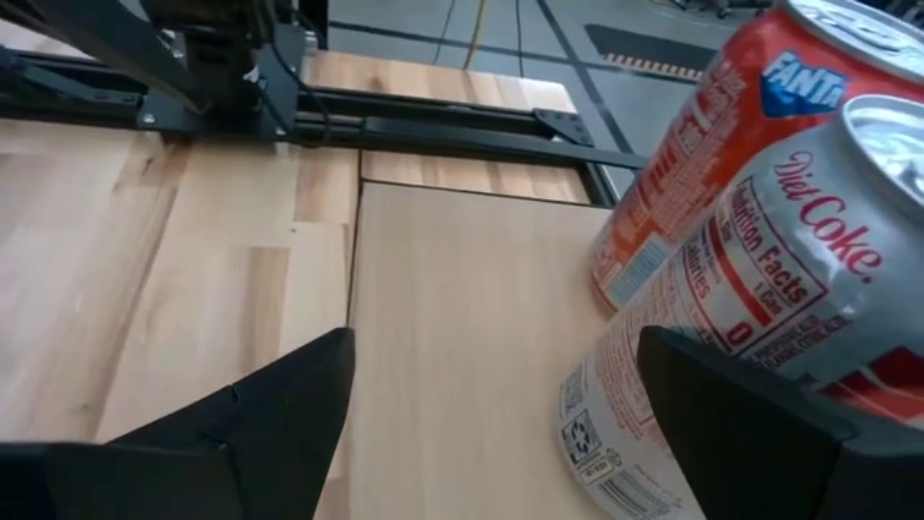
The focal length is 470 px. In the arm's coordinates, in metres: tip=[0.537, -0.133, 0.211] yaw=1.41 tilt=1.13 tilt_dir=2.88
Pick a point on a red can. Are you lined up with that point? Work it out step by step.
Red can: at (693, 159)
Where the gripper would land if lowered vertically: (449, 447)
Error right in the image ≈ 0.063 m
Error up in the image ≈ 0.067 m
Image right, in the arm's axes = (cos(yaw), sin(yaw)) = (cos(1.41), sin(1.41)) = (0.160, 0.987)
Image up, in the arm's axes = (-sin(yaw), cos(yaw)) = (-0.987, 0.160)
Move = error right * image right + error up * image up = 0.063 * (0.160, 0.987) + 0.067 * (-0.987, 0.160) = (-0.056, 0.073) m
New position = tip + move = (0.537, -0.133) + (-0.056, 0.073) = (0.481, -0.060) m
Length of the move = sqrt((-0.056)^2 + 0.073^2) = 0.092 m
Lined up (within 0.02 m)? 0.092 >= 0.02, so no
